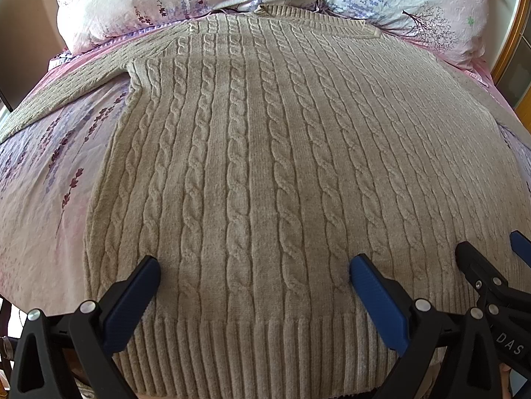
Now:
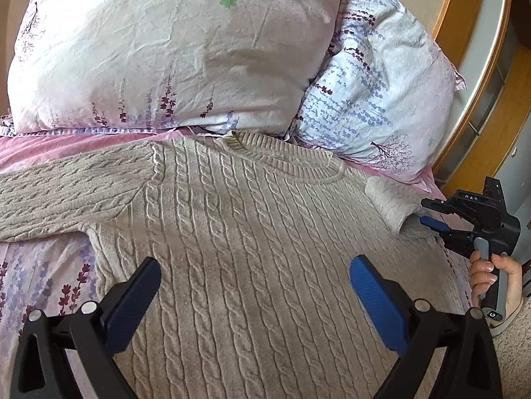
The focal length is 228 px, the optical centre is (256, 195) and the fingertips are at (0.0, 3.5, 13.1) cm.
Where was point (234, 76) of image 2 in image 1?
out of view
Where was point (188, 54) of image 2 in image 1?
out of view
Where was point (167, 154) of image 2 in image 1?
[201, 24]
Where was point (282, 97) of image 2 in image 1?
out of view
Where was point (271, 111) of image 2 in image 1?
out of view
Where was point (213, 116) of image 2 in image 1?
out of view
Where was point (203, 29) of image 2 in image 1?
out of view
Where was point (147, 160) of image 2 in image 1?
[184, 31]
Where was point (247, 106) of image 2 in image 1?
out of view
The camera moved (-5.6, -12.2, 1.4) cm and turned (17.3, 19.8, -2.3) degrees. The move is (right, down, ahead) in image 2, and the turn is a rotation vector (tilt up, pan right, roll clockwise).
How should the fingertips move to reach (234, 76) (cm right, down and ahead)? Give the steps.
Match in image 1: out of view, so can't triangulate
Depth: about 26.6 cm
Right of the camera: about -2.9 cm
Down from the camera: about -15.4 cm
From the fingertips = (right, down, depth) - fingertips = (-2.9, -15.4, 26.6) - (0.0, 3.5, 13.1) = (-2.9, -18.9, 13.5) cm
Would closing now pinch that exact spot? no
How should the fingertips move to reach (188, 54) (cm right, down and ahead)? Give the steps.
Match in image 1: out of view, so can't triangulate
Depth: about 22.5 cm
Right of the camera: about -8.1 cm
Down from the camera: about -16.7 cm
From the fingertips = (right, down, depth) - fingertips = (-8.1, -16.7, 22.5) - (0.0, 3.5, 13.1) = (-8.1, -20.2, 9.4) cm
Would closing now pinch that exact spot? no
